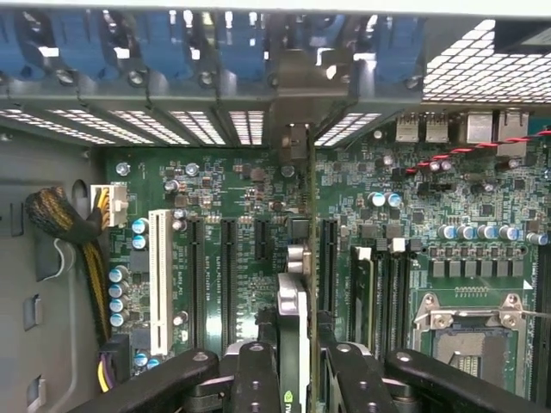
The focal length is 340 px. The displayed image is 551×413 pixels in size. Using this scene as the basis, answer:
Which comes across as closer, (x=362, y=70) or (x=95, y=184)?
(x=362, y=70)

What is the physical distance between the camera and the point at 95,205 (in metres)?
0.175

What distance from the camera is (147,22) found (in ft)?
0.273

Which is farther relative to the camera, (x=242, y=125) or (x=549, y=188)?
(x=549, y=188)

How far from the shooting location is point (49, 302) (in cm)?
16.3

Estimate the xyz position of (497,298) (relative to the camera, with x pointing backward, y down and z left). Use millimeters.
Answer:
(-221, 58, -146)

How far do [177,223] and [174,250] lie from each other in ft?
0.070

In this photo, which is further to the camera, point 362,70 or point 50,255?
point 50,255

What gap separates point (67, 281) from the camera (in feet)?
0.586

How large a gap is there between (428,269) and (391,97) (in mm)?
150

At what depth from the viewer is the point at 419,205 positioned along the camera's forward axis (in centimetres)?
21.6

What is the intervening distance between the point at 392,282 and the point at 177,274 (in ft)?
0.443

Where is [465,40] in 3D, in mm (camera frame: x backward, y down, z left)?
(-106, -54, -60)

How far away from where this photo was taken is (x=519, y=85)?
149 mm

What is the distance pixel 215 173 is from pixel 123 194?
0.056 meters

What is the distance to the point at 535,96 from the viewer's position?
166 millimetres

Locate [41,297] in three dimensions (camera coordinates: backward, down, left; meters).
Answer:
(-0.158, 0.041, 0.110)

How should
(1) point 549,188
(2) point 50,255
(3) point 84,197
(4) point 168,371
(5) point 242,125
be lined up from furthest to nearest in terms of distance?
(1) point 549,188 > (3) point 84,197 > (2) point 50,255 > (5) point 242,125 > (4) point 168,371

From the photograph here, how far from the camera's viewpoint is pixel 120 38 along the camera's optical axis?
0.308ft

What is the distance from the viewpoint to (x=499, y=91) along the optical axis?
0.159 metres

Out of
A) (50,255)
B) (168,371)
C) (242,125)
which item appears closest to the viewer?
(168,371)

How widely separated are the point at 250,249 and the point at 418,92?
13.8 cm

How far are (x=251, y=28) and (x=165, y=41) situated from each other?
22mm
